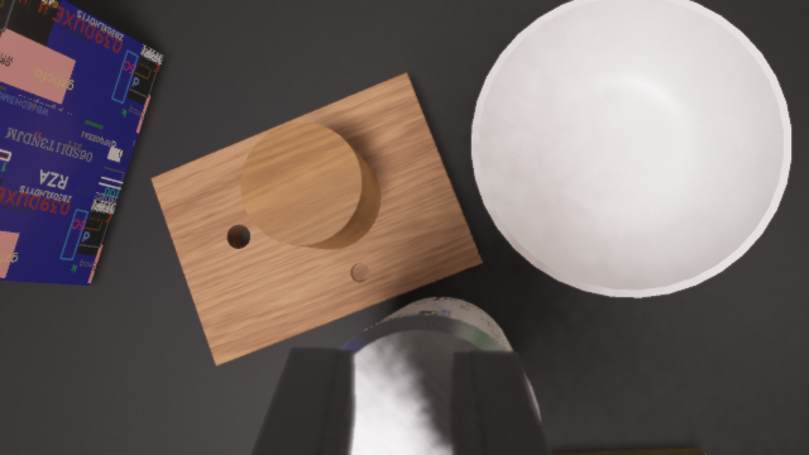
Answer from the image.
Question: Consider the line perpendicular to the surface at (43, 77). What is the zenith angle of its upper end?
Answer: 76°

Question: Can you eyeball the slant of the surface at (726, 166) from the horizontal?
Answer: 43°

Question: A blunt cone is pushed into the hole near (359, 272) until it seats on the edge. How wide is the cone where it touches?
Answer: 9 mm

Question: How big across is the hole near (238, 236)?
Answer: 11 mm

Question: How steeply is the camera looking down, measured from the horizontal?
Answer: 83°

